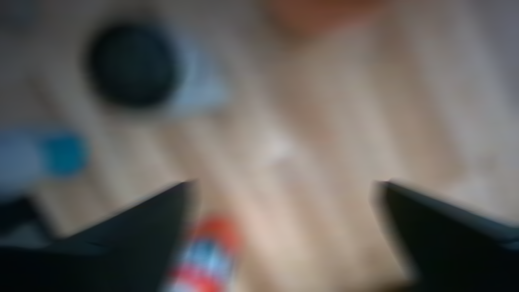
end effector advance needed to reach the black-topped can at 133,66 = 5.0 centimeters
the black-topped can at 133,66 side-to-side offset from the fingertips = left 8.1 centimeters
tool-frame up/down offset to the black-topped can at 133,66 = up 4.7 centimeters
